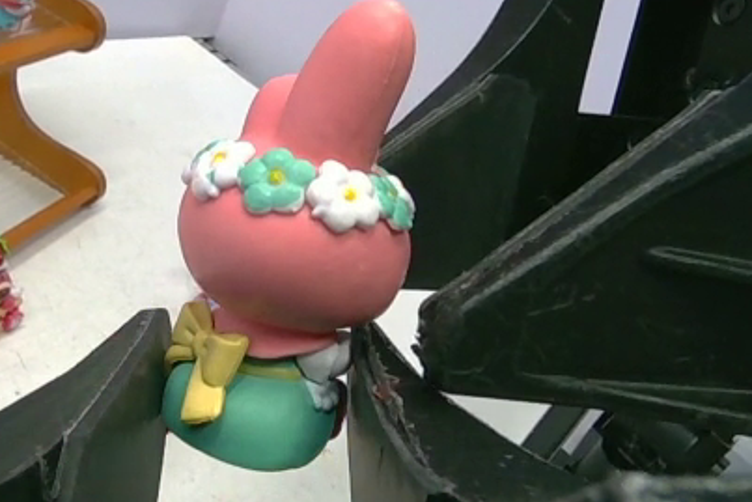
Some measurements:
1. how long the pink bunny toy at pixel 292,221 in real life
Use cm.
6.8 cm
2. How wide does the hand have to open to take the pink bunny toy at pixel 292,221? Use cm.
3.7 cm
